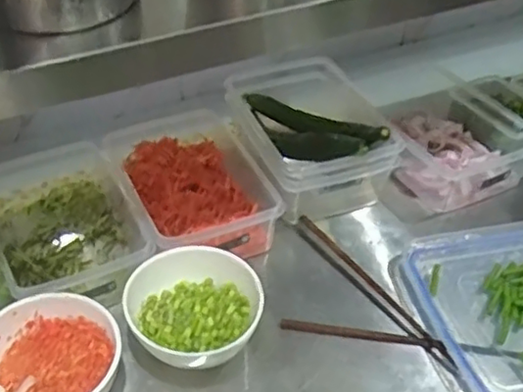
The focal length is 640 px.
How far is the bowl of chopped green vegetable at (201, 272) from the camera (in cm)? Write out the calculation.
Endpoints: (122, 307), (264, 307)
Real size: about 14.4 cm
Apparent size = 264 - 122 = 142 px
Depth = focal length * real size / apparent size = 640 * 14.4 / 142 = 64.9 cm
